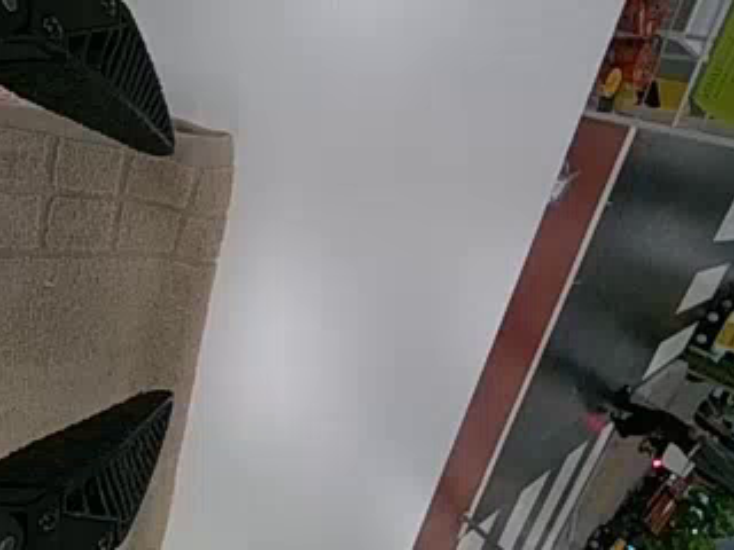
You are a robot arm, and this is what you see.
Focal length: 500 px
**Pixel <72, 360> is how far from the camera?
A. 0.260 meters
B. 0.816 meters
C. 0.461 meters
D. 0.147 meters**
A

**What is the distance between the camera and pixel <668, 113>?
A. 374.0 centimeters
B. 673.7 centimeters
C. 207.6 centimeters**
C

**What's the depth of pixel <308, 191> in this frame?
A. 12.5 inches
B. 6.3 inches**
A

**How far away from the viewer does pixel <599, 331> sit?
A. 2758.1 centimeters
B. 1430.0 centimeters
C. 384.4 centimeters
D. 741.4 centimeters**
C

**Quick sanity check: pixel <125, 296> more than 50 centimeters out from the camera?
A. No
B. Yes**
A

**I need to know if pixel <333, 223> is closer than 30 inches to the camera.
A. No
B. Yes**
B

